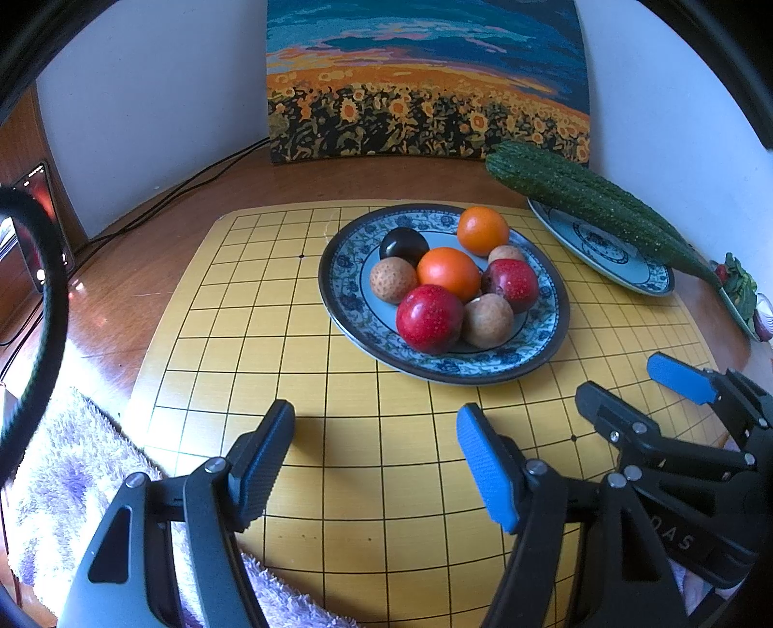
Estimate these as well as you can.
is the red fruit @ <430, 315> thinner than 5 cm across yes
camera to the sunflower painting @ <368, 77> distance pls around 26.8 cm
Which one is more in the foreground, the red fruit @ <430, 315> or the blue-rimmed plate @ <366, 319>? the red fruit
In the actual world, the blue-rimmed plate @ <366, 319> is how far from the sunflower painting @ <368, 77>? around 32.9 cm
